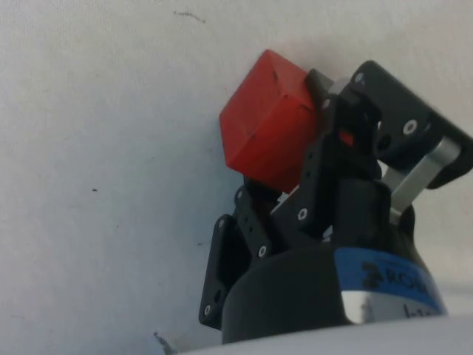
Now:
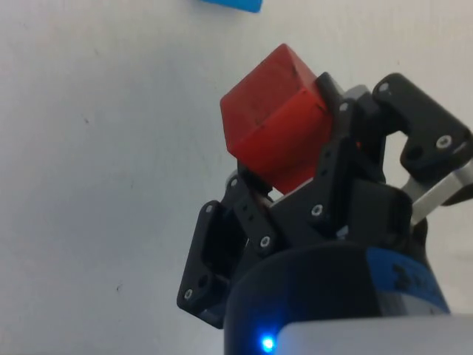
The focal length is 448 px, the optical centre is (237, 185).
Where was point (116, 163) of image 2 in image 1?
out of view
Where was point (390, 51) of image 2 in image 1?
out of view
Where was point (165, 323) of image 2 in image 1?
out of view
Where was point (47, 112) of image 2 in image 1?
out of view
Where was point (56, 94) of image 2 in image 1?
out of view
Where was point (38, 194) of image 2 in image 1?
out of view
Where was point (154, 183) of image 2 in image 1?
out of view
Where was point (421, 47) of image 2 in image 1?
out of view
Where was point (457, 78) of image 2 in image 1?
out of view
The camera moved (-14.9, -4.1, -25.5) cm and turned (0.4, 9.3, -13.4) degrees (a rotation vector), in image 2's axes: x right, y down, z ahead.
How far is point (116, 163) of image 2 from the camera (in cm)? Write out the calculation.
Match in image 1: out of view, so can't triangulate
Depth by eye: about 46.0 cm
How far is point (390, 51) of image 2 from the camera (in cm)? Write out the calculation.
Match in image 1: out of view, so can't triangulate
Depth by eye: about 41.7 cm
